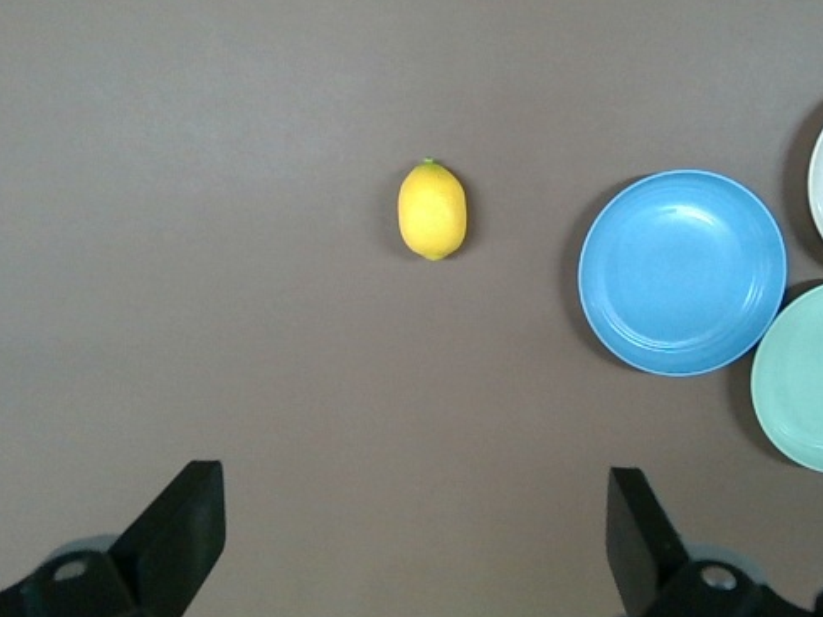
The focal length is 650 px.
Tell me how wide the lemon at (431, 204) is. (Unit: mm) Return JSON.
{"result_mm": 59}
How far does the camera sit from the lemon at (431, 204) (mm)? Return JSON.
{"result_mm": 578}
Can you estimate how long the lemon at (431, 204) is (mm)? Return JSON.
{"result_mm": 91}
